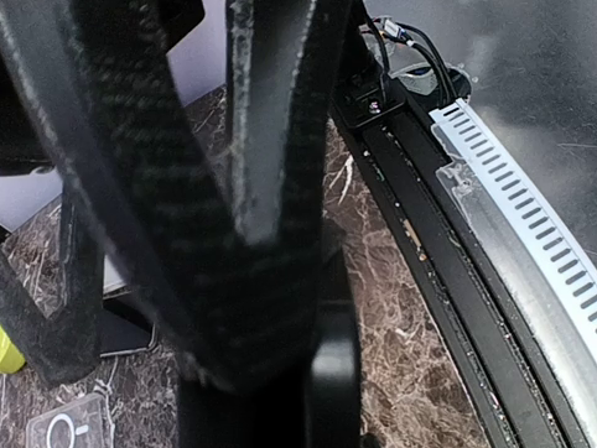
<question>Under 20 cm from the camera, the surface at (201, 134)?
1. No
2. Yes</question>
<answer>1. No</answer>
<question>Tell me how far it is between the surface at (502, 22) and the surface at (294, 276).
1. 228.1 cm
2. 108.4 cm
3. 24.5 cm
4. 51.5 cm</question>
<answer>4. 51.5 cm</answer>
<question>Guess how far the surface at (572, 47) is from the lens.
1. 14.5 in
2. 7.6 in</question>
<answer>1. 14.5 in</answer>
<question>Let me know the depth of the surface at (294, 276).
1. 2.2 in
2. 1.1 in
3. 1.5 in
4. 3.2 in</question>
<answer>1. 2.2 in</answer>
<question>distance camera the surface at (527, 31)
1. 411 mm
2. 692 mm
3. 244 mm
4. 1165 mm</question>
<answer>1. 411 mm</answer>
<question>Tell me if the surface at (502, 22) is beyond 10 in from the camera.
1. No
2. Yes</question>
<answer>2. Yes</answer>
